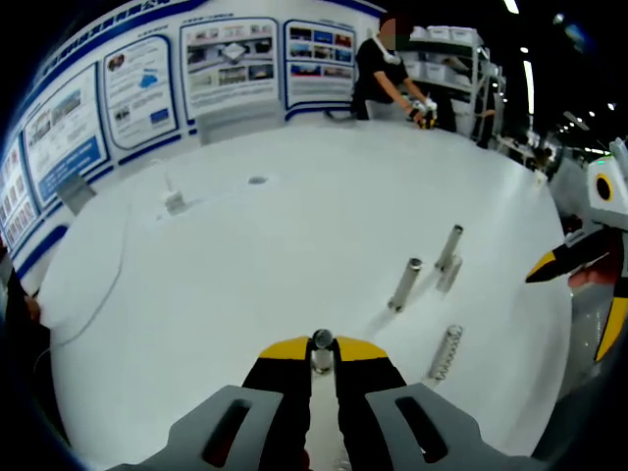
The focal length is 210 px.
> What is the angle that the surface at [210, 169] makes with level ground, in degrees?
0
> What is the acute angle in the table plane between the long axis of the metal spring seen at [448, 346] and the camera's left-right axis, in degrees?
50
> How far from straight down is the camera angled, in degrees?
51
